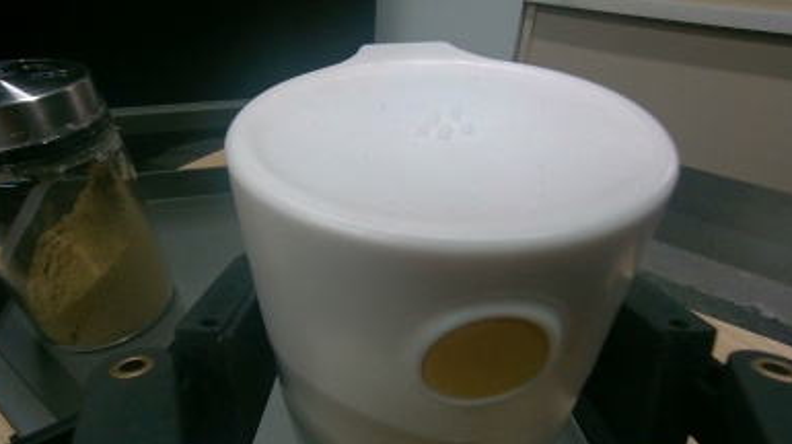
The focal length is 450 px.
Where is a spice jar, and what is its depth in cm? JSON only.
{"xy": [40, 169], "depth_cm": 13.6}
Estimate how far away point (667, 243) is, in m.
1.379
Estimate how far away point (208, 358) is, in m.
0.067
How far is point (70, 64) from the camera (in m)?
0.151
